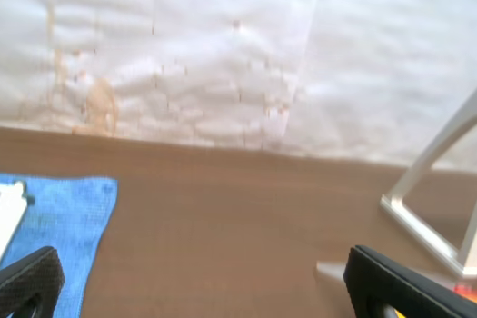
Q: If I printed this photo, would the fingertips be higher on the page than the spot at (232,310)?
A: Yes
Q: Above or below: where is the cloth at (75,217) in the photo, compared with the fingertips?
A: Above
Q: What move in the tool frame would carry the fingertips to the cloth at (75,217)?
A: Left by 16.9 cm, down by 16.4 cm and forward by 21.9 cm
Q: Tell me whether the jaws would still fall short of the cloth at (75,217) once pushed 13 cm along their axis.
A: Yes
